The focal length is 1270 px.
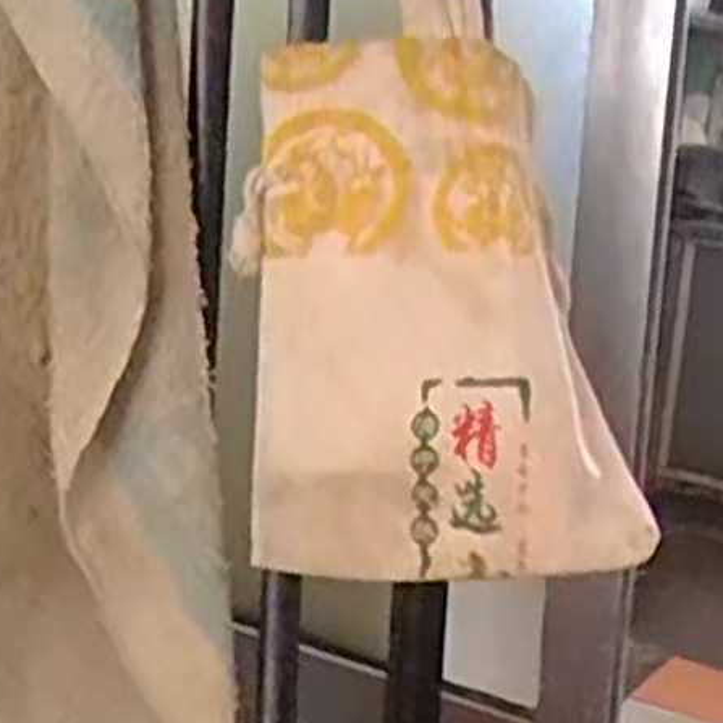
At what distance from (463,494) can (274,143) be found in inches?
7.00

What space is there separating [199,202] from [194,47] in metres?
0.070

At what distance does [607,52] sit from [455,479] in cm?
32.0

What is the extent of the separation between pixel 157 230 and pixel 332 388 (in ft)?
0.340

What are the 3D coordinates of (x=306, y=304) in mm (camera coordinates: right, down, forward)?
(-25, -26, 579)

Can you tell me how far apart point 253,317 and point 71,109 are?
118 mm

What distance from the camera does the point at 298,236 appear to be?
0.577m

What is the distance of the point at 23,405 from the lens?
561 mm

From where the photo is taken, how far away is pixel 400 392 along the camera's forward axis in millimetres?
574

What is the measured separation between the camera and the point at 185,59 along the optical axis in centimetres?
57.4

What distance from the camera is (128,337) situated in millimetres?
551

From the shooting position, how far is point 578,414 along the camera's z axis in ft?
1.948

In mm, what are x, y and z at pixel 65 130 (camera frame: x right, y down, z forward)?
(-123, -96, 541)

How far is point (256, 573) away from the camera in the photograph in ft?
1.875

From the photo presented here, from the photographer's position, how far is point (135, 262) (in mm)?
546

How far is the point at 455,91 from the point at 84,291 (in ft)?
0.601

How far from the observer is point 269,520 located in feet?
1.873

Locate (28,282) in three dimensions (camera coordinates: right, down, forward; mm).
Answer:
(-141, -34, 554)
